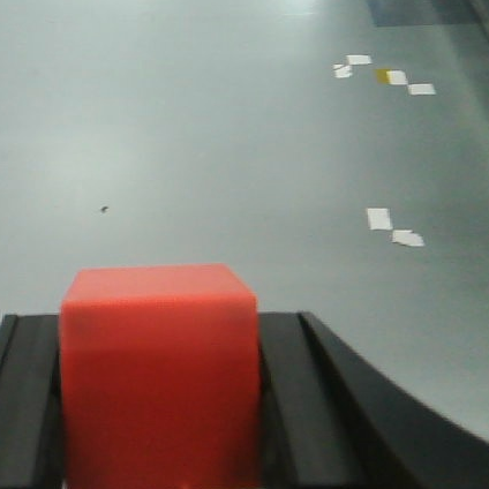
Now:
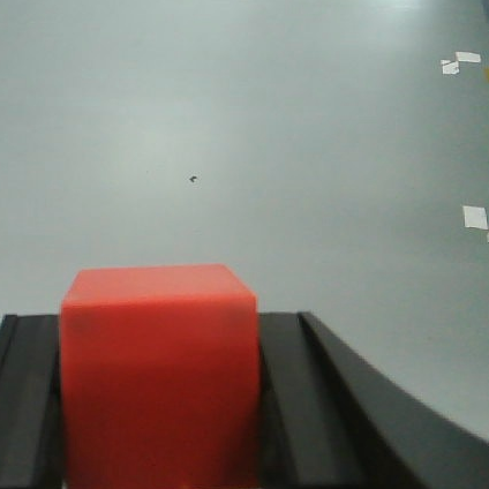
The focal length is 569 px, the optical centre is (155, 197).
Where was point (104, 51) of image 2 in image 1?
[6, 82]
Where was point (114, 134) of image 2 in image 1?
[24, 167]
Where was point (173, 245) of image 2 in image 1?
hidden
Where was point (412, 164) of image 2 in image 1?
[319, 167]
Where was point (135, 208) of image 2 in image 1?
[53, 241]
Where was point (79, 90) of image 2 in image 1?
out of view
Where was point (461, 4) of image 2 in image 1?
[347, 9]
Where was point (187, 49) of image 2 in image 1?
[91, 73]
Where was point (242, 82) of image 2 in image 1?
[149, 102]
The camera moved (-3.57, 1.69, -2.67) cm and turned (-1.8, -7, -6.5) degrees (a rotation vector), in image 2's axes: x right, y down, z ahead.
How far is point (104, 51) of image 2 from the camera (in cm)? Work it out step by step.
Match in image 1: (6, 82)
Lens distortion: small
With the camera's turn undone = (6, 82) rotated by (1.8, 7, 6.5) degrees = (92, 54)
Parallax in x = 92 − 104 = -12 px
Pixels from centre = 92 − 155 = -63 px
Depth = (focal length × move right − pixels from centre × move ahead) ÷ parallax = (569 × (-3.57) − (-63) × (-2.67)) ÷ (-12) = (-2031.33 − 168.21) ÷ (-12) = -2199.54 ÷ (-12) = 183.3 cm
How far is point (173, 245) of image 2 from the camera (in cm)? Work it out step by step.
Match in image 1: hidden, so can't triangulate
Depth ≈ 136.8 cm
